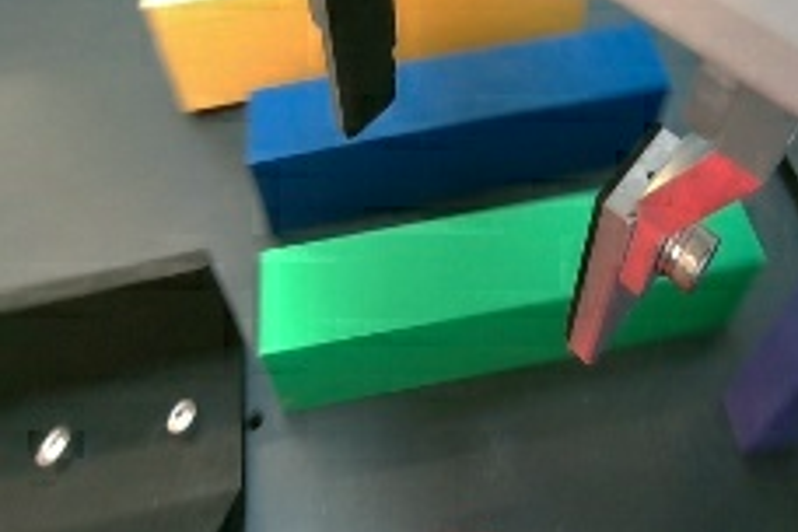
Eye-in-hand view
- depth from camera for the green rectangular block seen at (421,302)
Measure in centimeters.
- The depth is 20.8 centimetres.
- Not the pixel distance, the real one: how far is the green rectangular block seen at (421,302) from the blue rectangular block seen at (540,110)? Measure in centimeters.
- approx 9.7 centimetres
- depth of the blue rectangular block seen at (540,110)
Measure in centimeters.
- It's roughly 25.3 centimetres from the lens.
